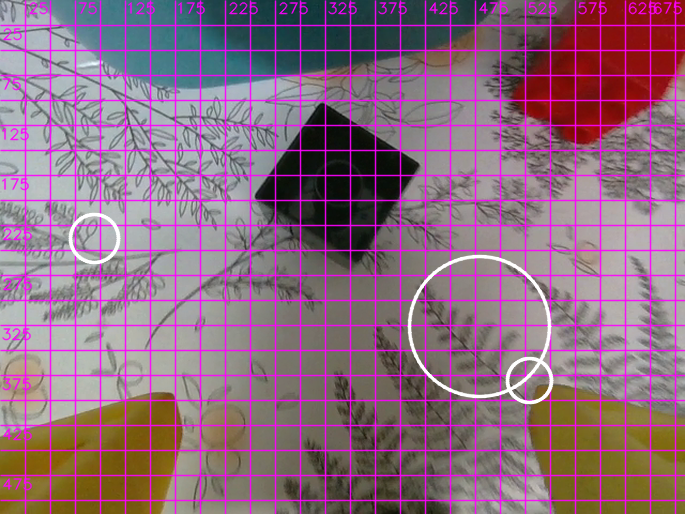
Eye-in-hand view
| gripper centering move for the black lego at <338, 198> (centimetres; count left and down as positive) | (0.4, -3.7) |
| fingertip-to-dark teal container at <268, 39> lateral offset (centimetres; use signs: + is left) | 2.2 |
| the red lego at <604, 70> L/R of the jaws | right |
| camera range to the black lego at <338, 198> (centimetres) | 11.2 |
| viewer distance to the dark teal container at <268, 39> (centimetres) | 10.4 |
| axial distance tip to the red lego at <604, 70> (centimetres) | 5.4 |
